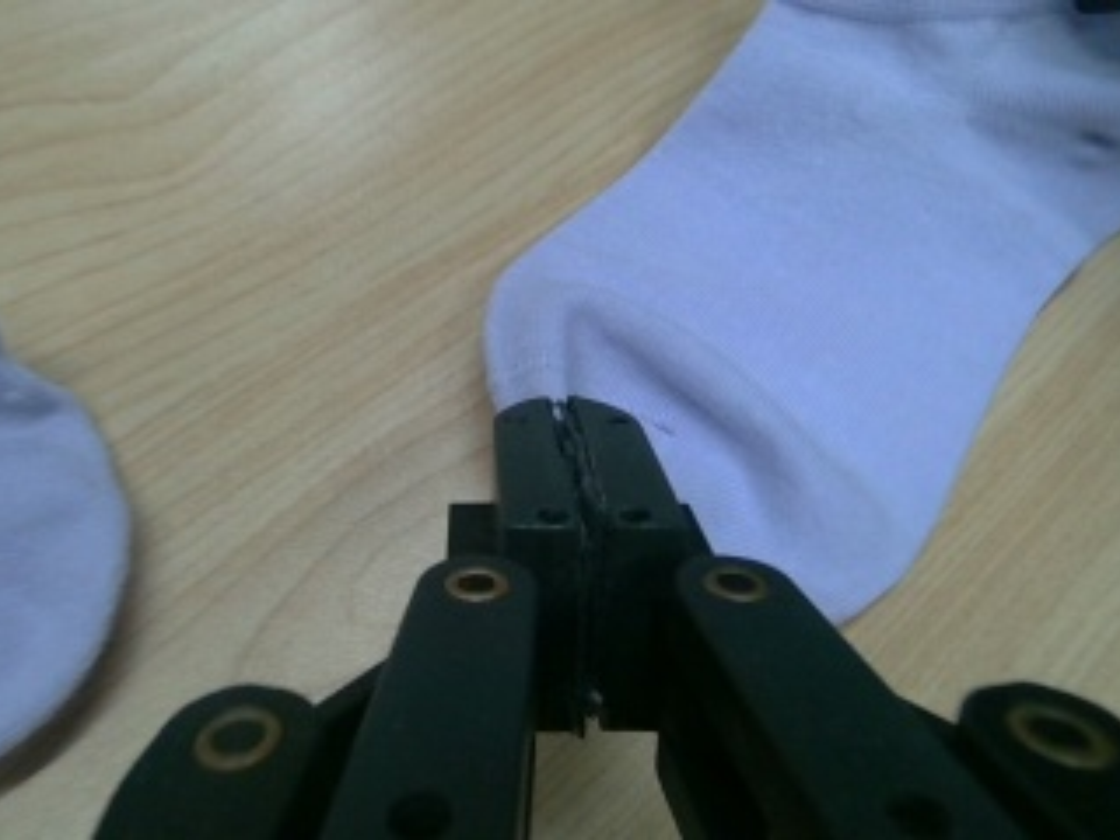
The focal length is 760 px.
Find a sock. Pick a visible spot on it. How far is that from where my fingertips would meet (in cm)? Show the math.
Where the fingertips would meet: at (544, 470), depth ~ 11.4 cm
Sock: at (785, 295), depth ~ 13.9 cm
Forward = object depth - fingertip depth = 13.9 - 11.4 = 2.5 cm
Right of the fingertips ~ 4.7 cm
Down from the fingertips ~ -3.0 cm
Straight-line distance = sqrt(forward**2 + right**2 + down**2) = sqrt(2.5**2 + 4.7**2 + (-3.0)**2) = 6.1 cm
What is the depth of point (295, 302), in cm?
13.7
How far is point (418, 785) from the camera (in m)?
0.050
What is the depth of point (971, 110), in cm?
17.1
